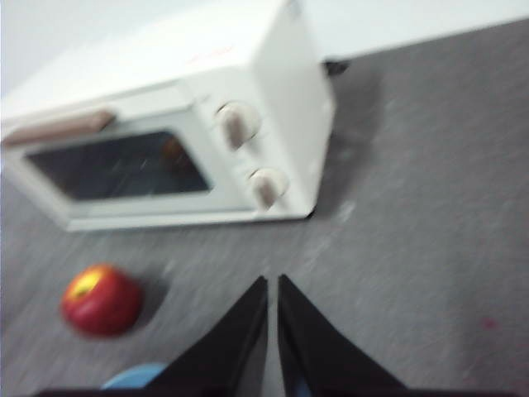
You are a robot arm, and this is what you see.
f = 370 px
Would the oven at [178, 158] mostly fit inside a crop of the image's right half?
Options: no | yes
no
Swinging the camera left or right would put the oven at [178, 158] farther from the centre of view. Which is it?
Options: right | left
right
